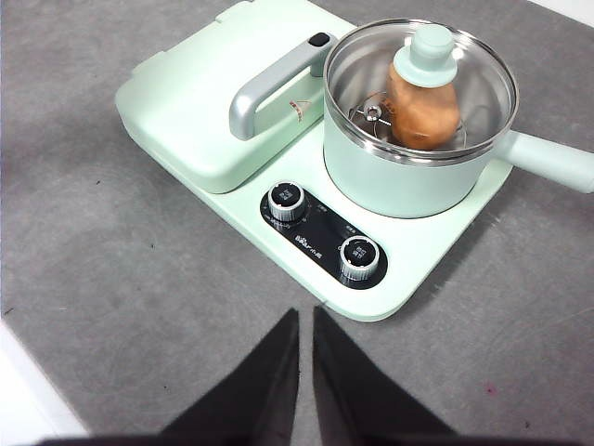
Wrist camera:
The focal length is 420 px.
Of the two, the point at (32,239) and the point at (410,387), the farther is the point at (32,239).
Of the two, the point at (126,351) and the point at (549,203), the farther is the point at (549,203).
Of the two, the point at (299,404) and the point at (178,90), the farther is the point at (178,90).
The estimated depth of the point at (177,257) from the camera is 431 millimetres.
